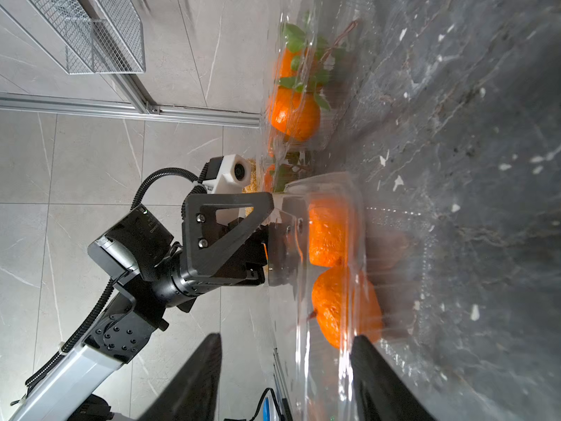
Question: Along the gripper's forward direction, how far do the fingertips have left to the orange at (295, 110)?
Answer: 16.2 cm

Question: How far must the arm move sideways so the gripper is aligned with the orange at (295, 110)?
Answer: 0.4 cm to the right

Question: Tool frame: the orange at (295, 110)'s up/down offset from the tool axis?
Answer: 6.9 cm up

